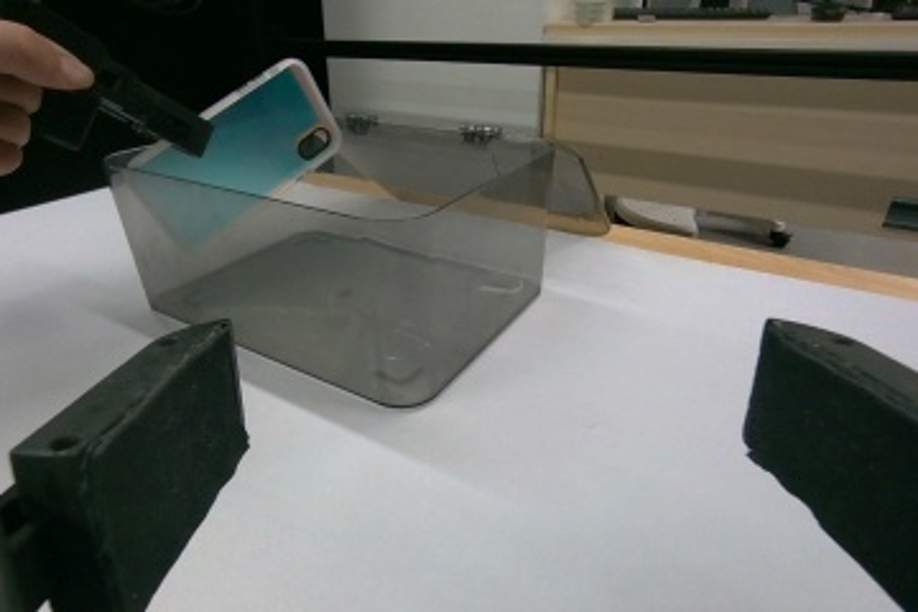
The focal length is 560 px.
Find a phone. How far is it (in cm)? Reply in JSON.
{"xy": [276, 138], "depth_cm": 38.8}
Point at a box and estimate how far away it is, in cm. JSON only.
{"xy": [373, 274], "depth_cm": 23.7}
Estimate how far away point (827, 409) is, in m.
0.08
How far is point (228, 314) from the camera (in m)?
0.31
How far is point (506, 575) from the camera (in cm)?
19.2
